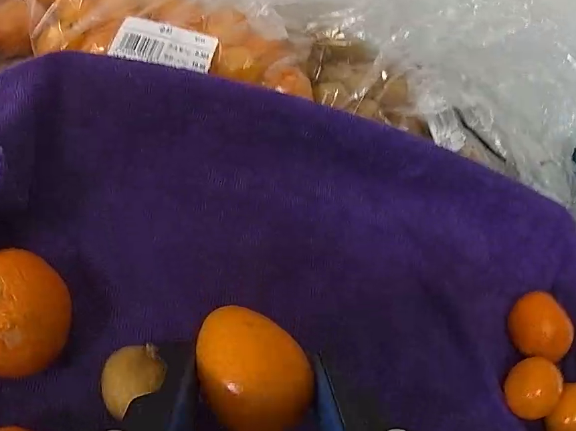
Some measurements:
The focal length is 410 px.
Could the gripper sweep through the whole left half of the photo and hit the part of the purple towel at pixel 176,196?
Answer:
Yes
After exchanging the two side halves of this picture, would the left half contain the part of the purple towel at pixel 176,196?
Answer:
No
